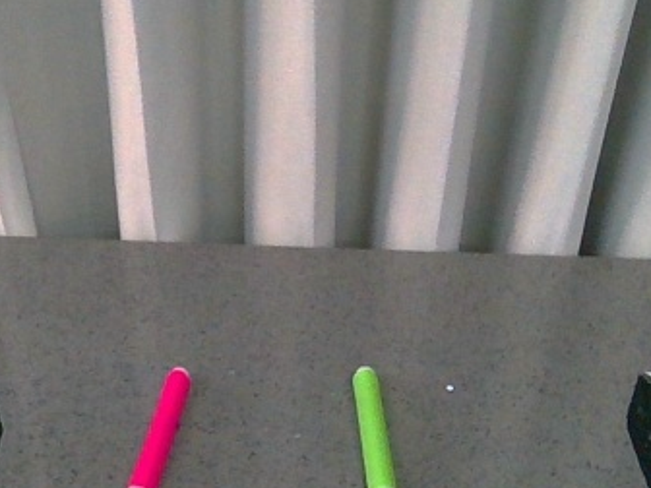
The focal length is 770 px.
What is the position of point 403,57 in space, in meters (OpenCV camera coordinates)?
(0.058, -0.142, 0.591)

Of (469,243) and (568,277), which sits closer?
(568,277)

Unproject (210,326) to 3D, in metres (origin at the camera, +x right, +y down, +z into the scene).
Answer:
(-0.084, 0.059, 0.557)

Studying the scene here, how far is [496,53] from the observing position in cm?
60.4

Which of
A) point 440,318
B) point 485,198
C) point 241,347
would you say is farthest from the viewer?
point 485,198

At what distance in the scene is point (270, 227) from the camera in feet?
2.18

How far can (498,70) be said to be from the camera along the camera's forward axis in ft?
2.02

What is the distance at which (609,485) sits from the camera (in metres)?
0.45

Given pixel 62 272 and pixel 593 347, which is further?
pixel 62 272

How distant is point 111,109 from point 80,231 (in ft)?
0.48

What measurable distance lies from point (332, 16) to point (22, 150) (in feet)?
0.92

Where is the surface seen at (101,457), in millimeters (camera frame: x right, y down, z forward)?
(-130, 124, 440)

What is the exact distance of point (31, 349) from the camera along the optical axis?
1.708 feet

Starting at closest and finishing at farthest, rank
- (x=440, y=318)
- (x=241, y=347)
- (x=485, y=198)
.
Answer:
(x=241, y=347)
(x=440, y=318)
(x=485, y=198)

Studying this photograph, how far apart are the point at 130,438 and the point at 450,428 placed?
0.629 feet

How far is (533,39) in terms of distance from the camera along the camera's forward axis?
1.991ft

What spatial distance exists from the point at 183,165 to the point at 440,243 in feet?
0.74

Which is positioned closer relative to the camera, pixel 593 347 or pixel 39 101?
pixel 593 347

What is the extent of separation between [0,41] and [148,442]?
1.081 feet

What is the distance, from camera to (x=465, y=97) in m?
0.59

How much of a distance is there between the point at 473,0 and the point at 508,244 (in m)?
0.23

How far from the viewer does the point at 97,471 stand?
43.1 cm

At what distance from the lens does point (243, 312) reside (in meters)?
0.57
